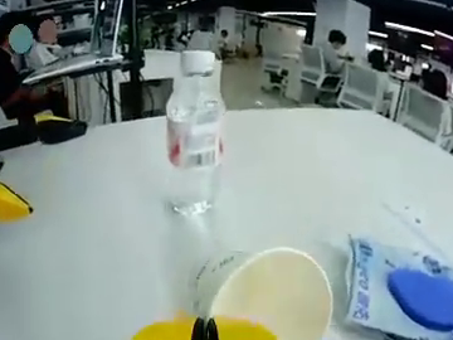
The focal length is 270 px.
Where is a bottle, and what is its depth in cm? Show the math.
Position in the image: (194, 108)
Endpoints: (167, 132), (220, 132)
Size in the image = 220 - 167 = 53 px
Physical size: about 5.1 cm
Distance = focal length * physical size / size in the image = 270 * 5.1 / 53 = 26.0 cm
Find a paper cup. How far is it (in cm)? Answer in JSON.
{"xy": [278, 289], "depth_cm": 12.2}
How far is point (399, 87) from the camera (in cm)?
264.1
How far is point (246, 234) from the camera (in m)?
0.288
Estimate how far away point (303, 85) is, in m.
3.572
